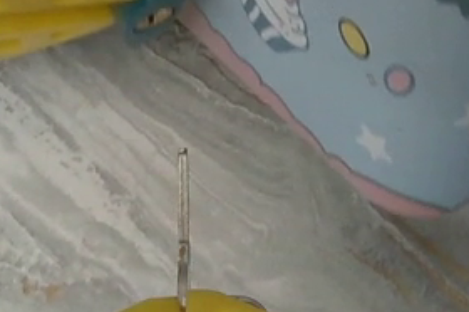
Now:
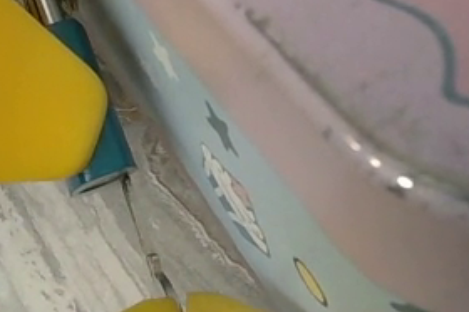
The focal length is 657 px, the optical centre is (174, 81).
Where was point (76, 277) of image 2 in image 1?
[91, 144]
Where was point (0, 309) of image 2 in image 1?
[22, 185]
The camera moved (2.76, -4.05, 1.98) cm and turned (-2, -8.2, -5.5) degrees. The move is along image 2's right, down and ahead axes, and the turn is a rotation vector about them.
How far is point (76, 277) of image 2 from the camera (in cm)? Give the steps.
Match in image 1: (91, 144)
Lens distortion: small
Corrected for the turn = (91, 144) rotated by (2, 8.2, 5.5) degrees = (181, 117)
Shift in y = 117 - 277 = -160 px
Pixels from centre = 117 - 81 = 36 px
Depth = (focal length * move down - pixels from centre * move ahead) / shift = (657 * (-4.05) - 36 * 1.98) / (-160) = (-2660.85 - 71.28) / (-160) = -2732.13 / (-160) = 17.1 cm
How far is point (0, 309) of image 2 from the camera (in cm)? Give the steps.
Match in image 1: (22, 185)
Lens distortion: small
Corrected for the turn = (22, 185) rotated by (2, 8.2, 5.5) degrees = (111, 149)
Shift in y = 149 - 309 = -160 px
Pixels from centre = 149 - 81 = 68 px
Depth = (focal length * move down - pixels from centre * move ahead) / shift = (657 * (-4.05) - 68 * 1.98) / (-160) = (-2660.85 - 134.64) / (-160) = -2795.49 / (-160) = 17.5 cm
